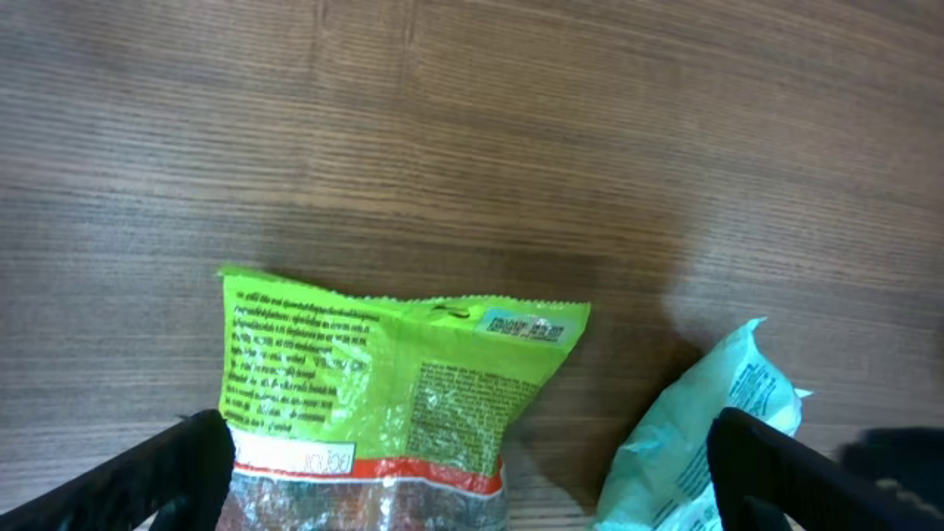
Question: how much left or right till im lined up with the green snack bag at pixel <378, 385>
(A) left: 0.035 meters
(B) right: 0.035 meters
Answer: A

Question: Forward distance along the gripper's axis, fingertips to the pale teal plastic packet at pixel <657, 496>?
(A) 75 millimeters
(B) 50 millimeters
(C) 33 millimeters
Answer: A

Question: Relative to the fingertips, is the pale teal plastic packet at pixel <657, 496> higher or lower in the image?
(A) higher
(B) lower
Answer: B

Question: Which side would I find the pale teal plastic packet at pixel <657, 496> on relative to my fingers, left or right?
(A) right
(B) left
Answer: A

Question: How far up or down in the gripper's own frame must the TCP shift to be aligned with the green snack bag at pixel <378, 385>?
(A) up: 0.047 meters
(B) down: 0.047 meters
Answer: B

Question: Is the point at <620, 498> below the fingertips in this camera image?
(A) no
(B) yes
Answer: B

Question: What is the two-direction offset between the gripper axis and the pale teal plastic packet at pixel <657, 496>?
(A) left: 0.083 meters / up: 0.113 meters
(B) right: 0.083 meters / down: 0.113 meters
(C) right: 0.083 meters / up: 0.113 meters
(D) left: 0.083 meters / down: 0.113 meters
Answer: B

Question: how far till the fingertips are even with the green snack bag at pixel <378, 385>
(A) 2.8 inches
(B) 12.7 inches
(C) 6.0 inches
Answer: A

